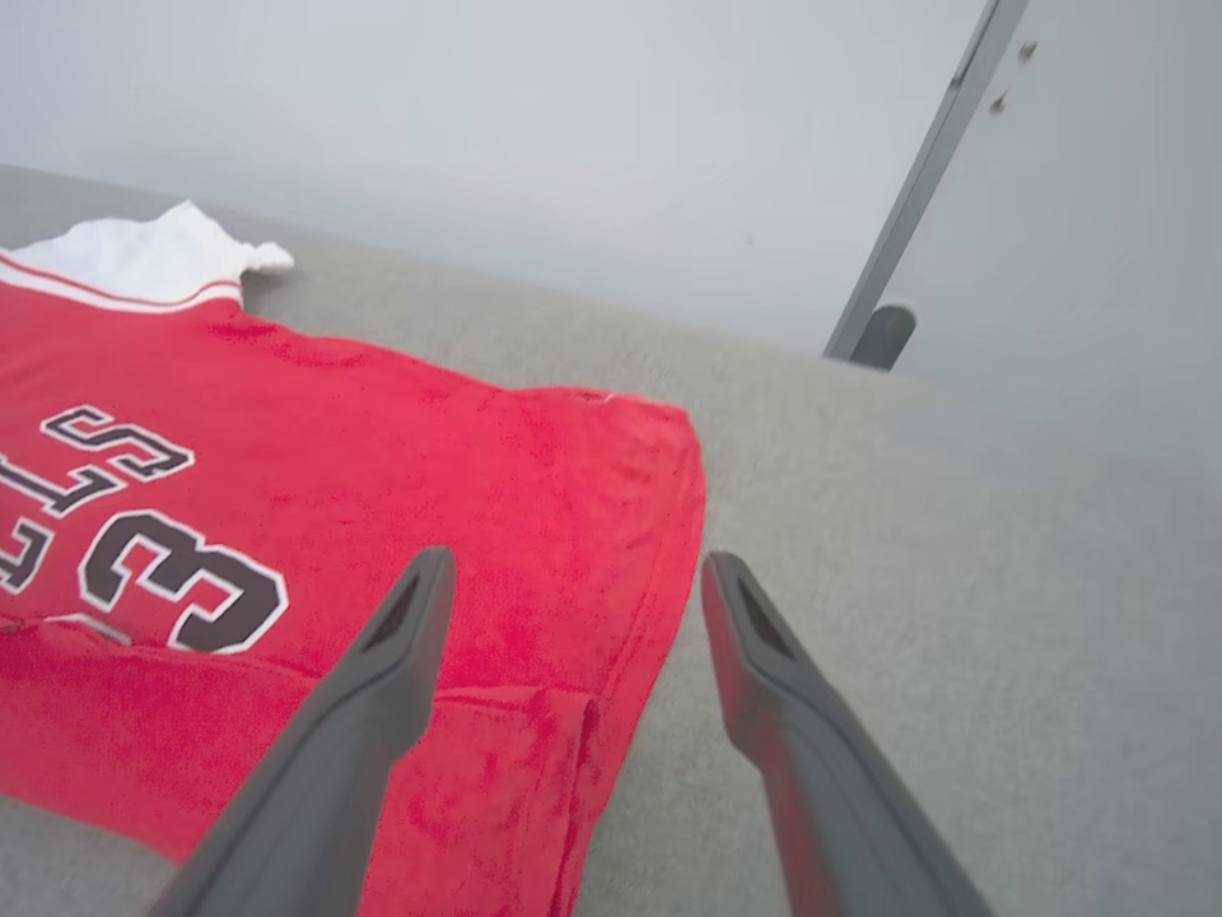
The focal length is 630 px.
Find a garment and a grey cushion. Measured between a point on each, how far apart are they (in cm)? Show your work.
Garment: pixel (209, 466), depth ≈ 27.7 cm
Grey cushion: pixel (1053, 622), depth ≈ 27.1 cm
Offset across the image ≈ 37.8 cm
Depth offset = 27.7 - 27.1 = 0.6 cm
Distance = √(offset across the image² + depth offset²) = √(37.8² + 0.6²) = 37.8 cm
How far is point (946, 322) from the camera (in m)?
0.586
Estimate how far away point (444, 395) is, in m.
0.315
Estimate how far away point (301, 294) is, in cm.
36.9
